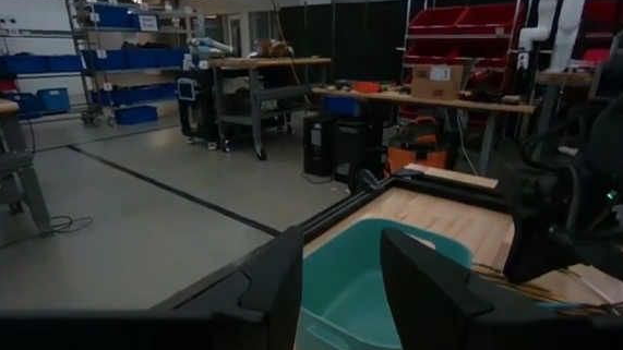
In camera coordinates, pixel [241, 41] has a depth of 18.1 feet.
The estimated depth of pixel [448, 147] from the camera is 8.8 feet.
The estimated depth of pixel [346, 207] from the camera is 2.1 feet.
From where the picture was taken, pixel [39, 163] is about 12.2 feet away.
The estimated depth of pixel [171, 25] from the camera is 19.0 feet.
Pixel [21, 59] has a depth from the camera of 15.0 feet.
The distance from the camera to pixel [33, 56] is 15.3 feet.
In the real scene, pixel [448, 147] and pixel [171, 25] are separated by 16.5 feet, point to point.
